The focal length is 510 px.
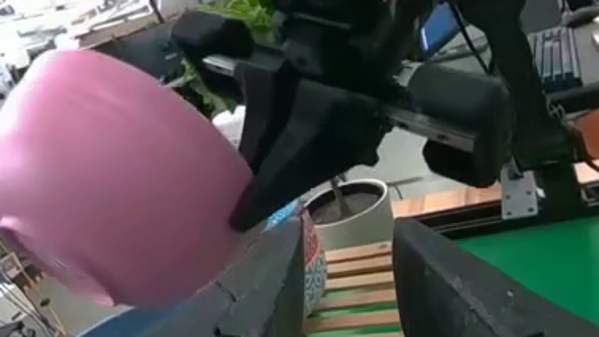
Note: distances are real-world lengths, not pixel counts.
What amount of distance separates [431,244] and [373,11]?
6.41 inches

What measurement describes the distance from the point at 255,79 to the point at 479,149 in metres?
0.11

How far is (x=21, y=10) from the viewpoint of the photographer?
15.337ft

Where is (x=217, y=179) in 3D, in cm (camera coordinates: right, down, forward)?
(-3.6, 0.5, 22.8)

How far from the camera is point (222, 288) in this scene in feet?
0.24

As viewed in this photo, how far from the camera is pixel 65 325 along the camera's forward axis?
10.273 feet

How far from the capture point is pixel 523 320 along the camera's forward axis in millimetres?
64

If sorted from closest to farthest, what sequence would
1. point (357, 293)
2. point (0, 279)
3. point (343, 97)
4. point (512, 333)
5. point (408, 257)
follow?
point (512, 333) → point (408, 257) → point (343, 97) → point (357, 293) → point (0, 279)

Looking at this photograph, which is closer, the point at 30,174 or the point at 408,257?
the point at 408,257

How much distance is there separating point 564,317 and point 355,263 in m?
0.45

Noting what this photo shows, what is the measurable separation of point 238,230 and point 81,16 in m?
5.38

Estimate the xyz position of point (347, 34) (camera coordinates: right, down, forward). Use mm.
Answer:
(23, -63, 237)

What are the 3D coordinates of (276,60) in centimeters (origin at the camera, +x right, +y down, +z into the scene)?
(-1.2, -5.5, 26.2)

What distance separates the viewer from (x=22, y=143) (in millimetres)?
208

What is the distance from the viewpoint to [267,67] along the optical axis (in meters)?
0.26

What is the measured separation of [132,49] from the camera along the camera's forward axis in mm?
5020

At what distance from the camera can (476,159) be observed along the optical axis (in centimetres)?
22.4

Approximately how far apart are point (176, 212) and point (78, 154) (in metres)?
0.05

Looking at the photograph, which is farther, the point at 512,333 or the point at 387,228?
the point at 387,228

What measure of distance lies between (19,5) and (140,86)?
17.398 feet

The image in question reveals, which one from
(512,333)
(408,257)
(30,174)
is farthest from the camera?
(30,174)

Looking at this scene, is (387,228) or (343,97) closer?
(343,97)

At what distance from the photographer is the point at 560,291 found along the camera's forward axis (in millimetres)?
608
